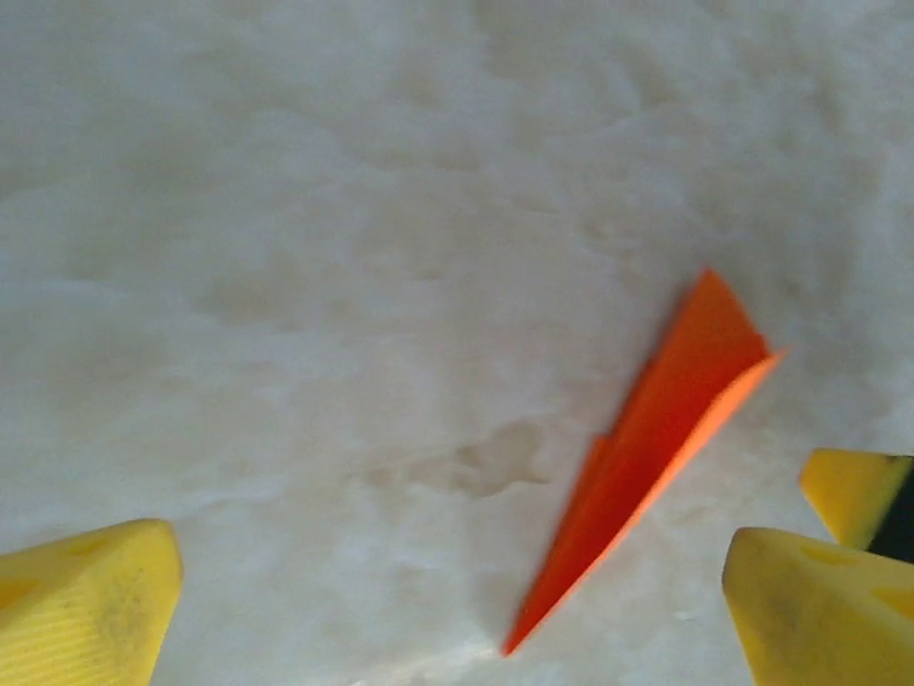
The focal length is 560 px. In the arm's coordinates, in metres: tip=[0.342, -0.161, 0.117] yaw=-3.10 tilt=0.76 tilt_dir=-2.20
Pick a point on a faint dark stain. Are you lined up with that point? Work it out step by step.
Faint dark stain: at (486, 458)
Where the gripper would land if it went straight down: (290, 483)
Gap right in the picture ≈ 0.075 m
Gap up in the picture ≈ 0.006 m
Picture right, in the arm's axes = (cos(yaw), sin(yaw)) = (cos(-3.10), sin(-3.10)) = (-0.999, -0.042)
Picture up, in the arm's axes = (-sin(yaw), cos(yaw)) = (0.042, -0.999)
Move = gap right × picture right + gap up × picture up = 0.075 × (-0.999, -0.042) + 0.006 × (0.042, -0.999) = (-0.075, -0.009) m
Goal = tip + move = (0.342, -0.161) + (-0.075, -0.009) = (0.267, -0.170) m
Length of the move = √((-0.075)² + (-0.009)²) = 0.076 m
Lined up (within 0.02 m)? 0.076 ≥ 0.02, so no
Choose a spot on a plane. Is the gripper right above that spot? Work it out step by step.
Plane: at (650, 436)
Where the gripper would land if it went straight down: (290, 483)
Gap right in the picture ≈ 0.158 m
Gap up in the picture ≈ 0.012 m
Picture right, in the arm's axes = (cos(yaw), sin(yaw)) = (cos(-3.10), sin(-3.10)) = (-0.999, -0.042)
Picture up, in the arm's axes = (-sin(yaw), cos(yaw)) = (0.042, -0.999)
Move = gap right × picture right + gap up × picture up = 0.158 × (-0.999, -0.042) + 0.012 × (0.042, -0.999) = (-0.157, -0.019) m
Goal = tip + move = (0.342, -0.161) + (-0.157, -0.019) = (0.185, -0.180) m
Length of the move = √((-0.157)² + (-0.019)²) = 0.158 m
Lined up (within 0.02 m)? 0.158 ≥ 0.02, so no
